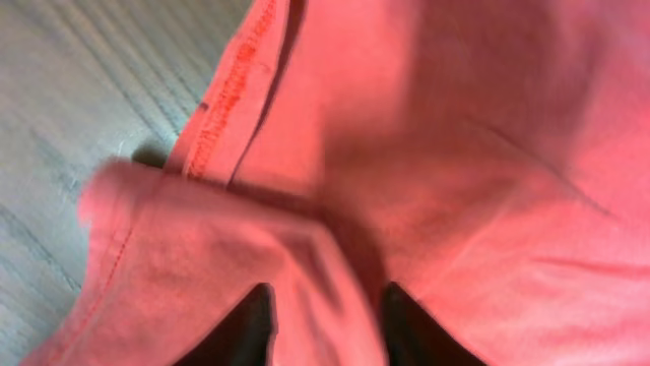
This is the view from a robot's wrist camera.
The Euclidean distance from the gripper fingertips to the cloth near [430, 123] is nine centimetres.
